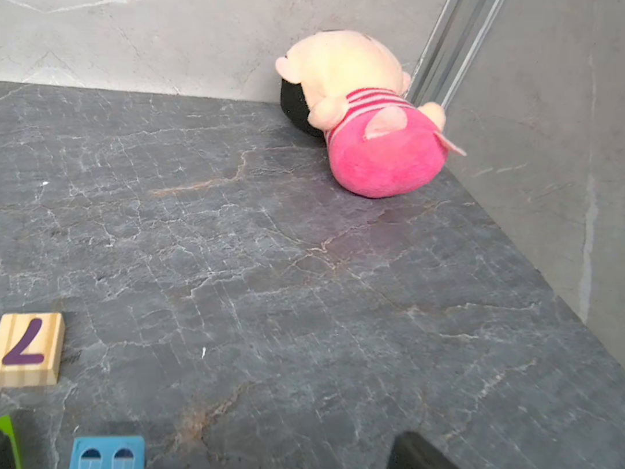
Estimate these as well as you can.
[INFO] the spot at pixel (565, 134) distance from viewpoint (meters): 0.416
[INFO] the spot at pixel (457, 324) distance from the spot at pixel (342, 9) (meters): 0.339
[INFO] the spot at pixel (348, 332) distance to camera (meters): 0.246
